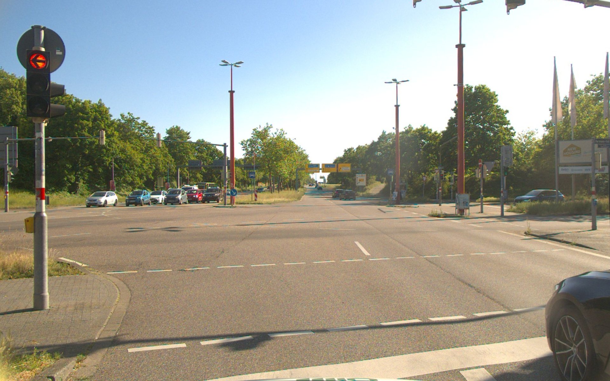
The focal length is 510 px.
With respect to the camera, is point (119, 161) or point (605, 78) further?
point (119, 161)

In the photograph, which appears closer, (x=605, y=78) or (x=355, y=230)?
(x=355, y=230)

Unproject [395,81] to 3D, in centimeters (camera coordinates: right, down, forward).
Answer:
(912, -1078, 5473)

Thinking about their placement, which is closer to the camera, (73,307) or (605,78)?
(73,307)

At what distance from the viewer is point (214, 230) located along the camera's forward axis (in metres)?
18.6

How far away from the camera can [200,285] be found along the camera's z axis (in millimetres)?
8360

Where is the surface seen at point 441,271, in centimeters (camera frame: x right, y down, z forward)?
(256, 156, 995)

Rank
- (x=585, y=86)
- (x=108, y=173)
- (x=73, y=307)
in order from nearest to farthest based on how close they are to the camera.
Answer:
(x=73, y=307)
(x=585, y=86)
(x=108, y=173)

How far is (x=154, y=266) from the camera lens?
34.3ft

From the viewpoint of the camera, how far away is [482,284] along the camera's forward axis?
8.62m

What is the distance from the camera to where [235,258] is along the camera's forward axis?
11.6 meters

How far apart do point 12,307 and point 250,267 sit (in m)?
4.52

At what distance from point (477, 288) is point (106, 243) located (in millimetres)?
10293

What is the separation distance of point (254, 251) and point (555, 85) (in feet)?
98.7

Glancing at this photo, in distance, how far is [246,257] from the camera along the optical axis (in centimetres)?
1182

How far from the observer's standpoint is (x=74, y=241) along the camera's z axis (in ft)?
49.2

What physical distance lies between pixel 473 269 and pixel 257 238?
7461 mm

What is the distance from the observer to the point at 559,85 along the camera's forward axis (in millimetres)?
35449

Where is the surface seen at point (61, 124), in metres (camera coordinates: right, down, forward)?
(-30.00, -7.23, 61.98)

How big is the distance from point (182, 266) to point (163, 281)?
1.85 metres

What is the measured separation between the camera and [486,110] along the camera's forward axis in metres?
65.0

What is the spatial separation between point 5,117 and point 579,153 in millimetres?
74705

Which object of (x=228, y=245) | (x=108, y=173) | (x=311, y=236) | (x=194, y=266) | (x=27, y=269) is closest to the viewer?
(x=27, y=269)
